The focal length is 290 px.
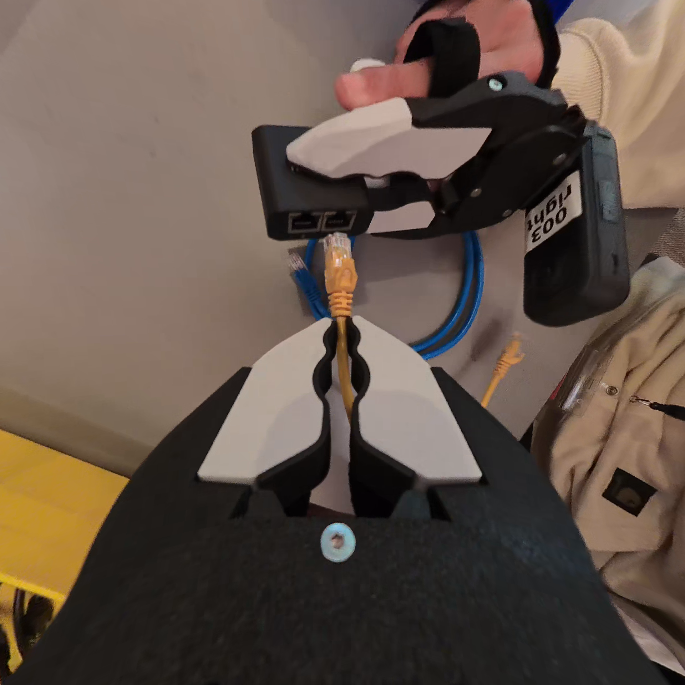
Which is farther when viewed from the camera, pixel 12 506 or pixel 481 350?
pixel 481 350

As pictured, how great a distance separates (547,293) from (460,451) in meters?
0.13

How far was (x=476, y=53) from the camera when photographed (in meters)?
0.12

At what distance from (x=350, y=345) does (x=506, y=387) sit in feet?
0.69

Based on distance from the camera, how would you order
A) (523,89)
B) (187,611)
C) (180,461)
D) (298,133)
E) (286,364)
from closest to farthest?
(187,611) < (180,461) < (286,364) < (523,89) < (298,133)

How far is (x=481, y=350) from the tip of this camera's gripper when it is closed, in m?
0.17

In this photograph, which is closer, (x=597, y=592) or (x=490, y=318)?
(x=597, y=592)

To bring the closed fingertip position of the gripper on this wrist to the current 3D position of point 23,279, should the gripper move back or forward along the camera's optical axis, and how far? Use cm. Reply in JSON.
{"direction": "forward", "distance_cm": 7.4}

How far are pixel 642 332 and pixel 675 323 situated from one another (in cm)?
4.5

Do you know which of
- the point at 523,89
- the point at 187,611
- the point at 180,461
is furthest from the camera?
the point at 523,89

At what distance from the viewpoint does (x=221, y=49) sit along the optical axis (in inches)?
8.55

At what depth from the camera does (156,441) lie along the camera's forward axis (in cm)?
23.7

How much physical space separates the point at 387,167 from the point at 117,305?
224 millimetres

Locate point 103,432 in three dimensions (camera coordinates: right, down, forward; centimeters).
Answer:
(-19.4, 7.3, 23.3)

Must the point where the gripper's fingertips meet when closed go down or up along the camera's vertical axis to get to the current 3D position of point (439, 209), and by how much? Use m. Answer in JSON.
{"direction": "up", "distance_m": 0.075}

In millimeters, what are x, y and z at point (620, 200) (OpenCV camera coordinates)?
(143, -73, 148)

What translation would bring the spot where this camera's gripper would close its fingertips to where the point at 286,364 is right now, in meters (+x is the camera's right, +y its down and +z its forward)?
(-0.017, 0.017, -0.047)

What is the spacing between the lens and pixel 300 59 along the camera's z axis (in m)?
0.22

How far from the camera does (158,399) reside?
0.23 m

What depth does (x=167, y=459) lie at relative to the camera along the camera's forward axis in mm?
67

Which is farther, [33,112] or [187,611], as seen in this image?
[33,112]

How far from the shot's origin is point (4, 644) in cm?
21.7

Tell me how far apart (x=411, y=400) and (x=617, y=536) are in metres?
0.36

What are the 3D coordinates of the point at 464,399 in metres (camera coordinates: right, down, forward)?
(0.035, 0.016, 0.083)

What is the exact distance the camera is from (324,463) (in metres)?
0.07

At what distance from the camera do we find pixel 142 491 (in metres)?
0.06

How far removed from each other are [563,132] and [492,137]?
0.110ft
